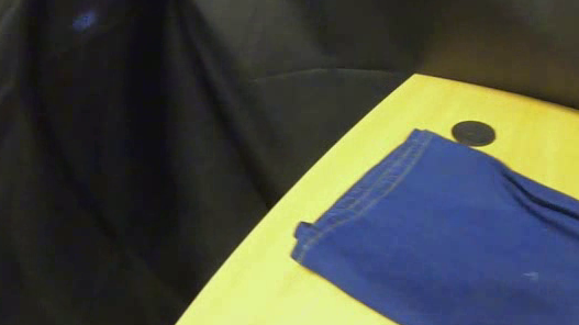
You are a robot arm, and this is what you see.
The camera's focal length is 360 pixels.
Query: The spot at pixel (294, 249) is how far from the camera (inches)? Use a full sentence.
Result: Relative to the camera, the spot at pixel (294, 249) sits at a depth of 11.3 inches.
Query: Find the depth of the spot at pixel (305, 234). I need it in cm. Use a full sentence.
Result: The spot at pixel (305, 234) has a depth from the camera of 29.2 centimeters.
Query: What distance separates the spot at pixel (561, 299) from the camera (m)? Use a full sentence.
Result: The camera sees the spot at pixel (561, 299) at a depth of 0.167 meters.
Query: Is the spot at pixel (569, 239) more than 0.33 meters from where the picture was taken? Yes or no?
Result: no
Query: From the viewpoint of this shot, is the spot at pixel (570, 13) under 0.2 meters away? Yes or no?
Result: no
